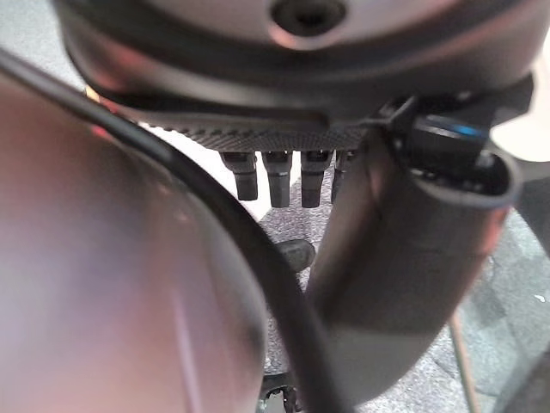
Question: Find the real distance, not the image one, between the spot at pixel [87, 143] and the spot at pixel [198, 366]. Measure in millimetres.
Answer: approximately 63 mm

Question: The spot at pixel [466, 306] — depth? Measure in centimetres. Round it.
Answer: approximately 56 cm

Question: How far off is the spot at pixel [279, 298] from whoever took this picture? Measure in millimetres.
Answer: approximately 53 mm

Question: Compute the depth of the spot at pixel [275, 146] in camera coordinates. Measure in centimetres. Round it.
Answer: approximately 8 cm

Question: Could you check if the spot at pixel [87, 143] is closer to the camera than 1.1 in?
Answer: no

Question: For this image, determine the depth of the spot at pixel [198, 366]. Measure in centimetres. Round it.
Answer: approximately 6 cm

